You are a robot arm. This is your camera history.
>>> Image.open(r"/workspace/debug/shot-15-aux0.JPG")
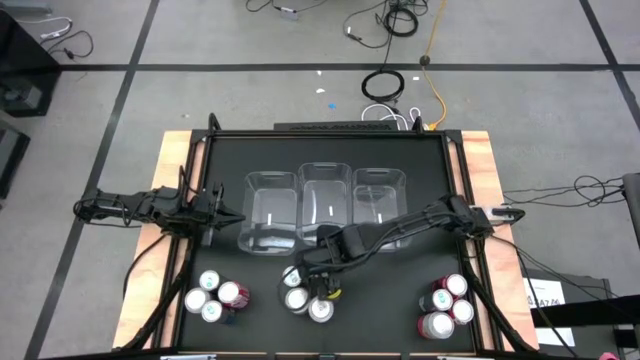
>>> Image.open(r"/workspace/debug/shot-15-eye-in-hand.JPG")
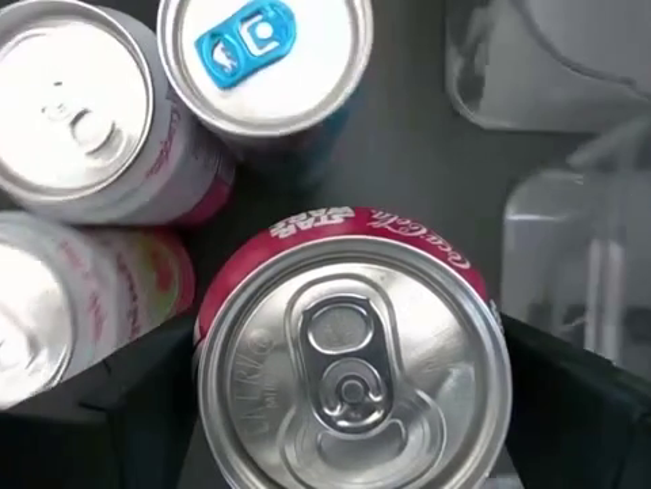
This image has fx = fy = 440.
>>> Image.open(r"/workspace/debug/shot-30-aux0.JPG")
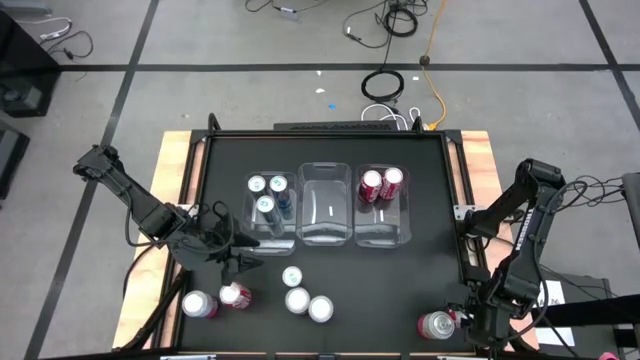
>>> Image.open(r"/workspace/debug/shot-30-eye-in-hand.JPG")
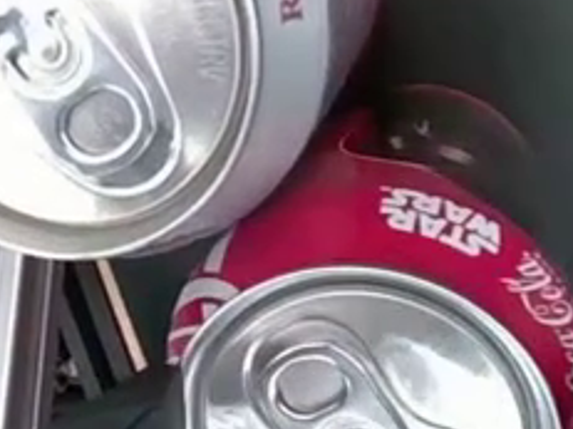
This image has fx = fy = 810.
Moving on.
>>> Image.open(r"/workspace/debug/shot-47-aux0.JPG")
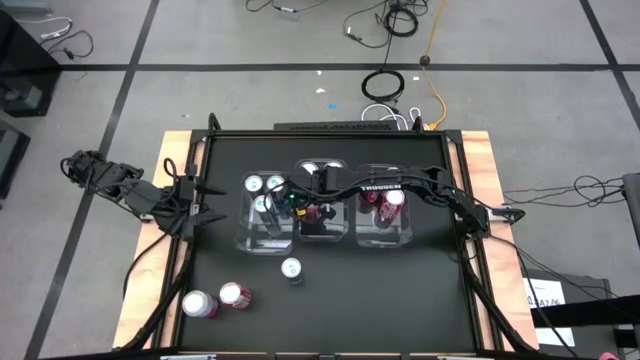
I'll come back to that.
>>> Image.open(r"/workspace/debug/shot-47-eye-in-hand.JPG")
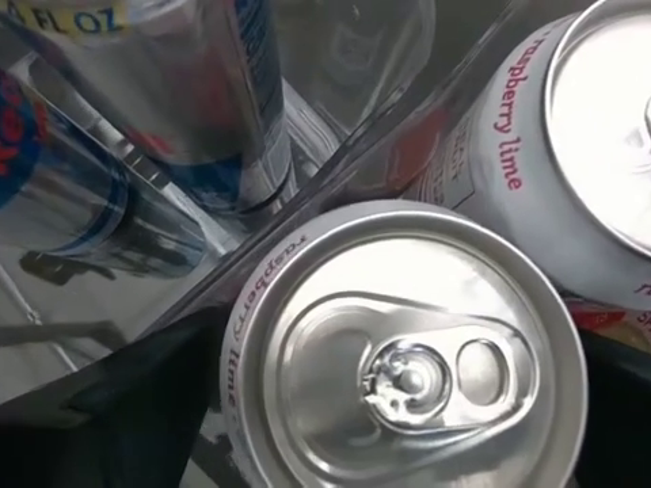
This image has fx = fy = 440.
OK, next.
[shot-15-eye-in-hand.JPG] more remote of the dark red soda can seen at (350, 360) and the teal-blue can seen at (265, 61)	teal-blue can
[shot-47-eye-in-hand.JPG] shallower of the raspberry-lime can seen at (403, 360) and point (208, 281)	raspberry-lime can seen at (403, 360)
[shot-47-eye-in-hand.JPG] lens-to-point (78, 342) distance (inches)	7.6
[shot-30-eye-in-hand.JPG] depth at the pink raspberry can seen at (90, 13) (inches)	4.1
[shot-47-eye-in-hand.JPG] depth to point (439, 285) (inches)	3.1
